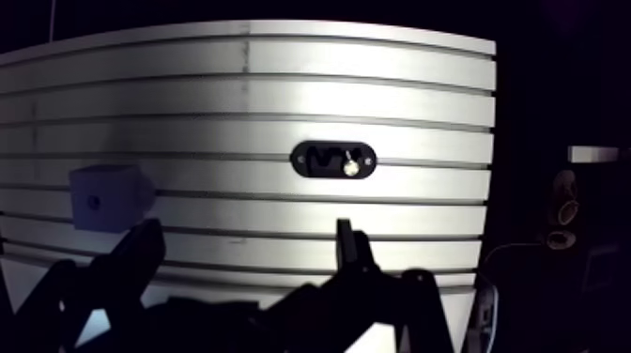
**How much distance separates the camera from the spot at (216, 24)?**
411 mm.

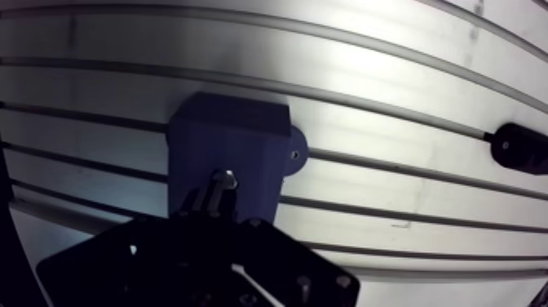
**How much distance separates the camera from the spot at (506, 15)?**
197 mm.

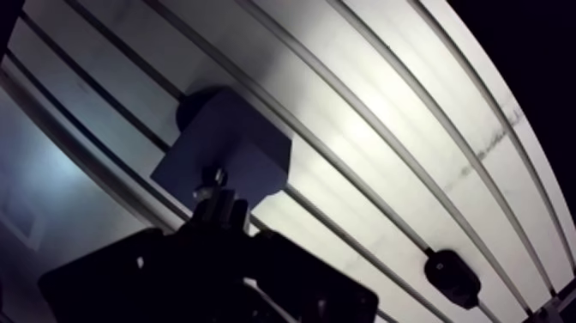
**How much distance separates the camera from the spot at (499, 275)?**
350 mm.

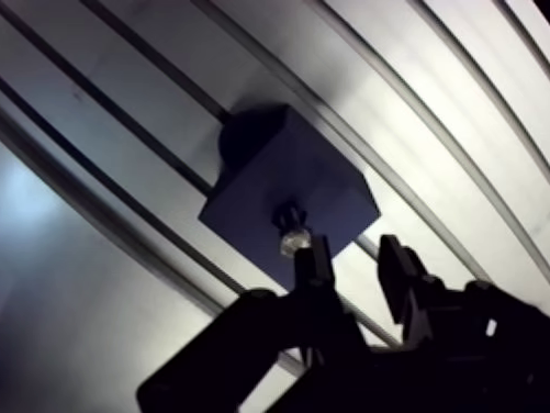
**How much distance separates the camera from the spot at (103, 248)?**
318 mm.

